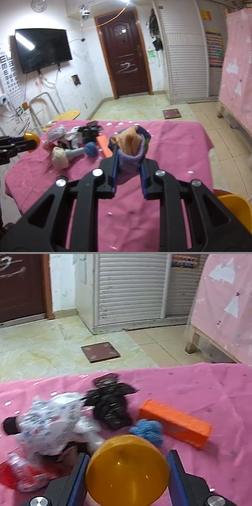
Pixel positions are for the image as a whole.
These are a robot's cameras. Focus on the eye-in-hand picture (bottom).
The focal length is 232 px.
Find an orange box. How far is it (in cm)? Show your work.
Position in the image: (176, 422)
Opposite edges: (139, 407), (208, 438)
Apparent size = √((208 − 139)² + (438 − 407)²) = 76 px
Real size ≈ 9.2 cm
Depth = focal length × real size ÷ apparent size = 232 × 9.2 ÷ 76 = 28.1 cm
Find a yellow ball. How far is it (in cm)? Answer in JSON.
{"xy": [128, 473], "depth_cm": 10.5}
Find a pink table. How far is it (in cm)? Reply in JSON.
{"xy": [239, 465], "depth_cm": 25.2}
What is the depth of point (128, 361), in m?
1.788
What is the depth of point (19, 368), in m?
1.658
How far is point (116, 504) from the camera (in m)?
0.110
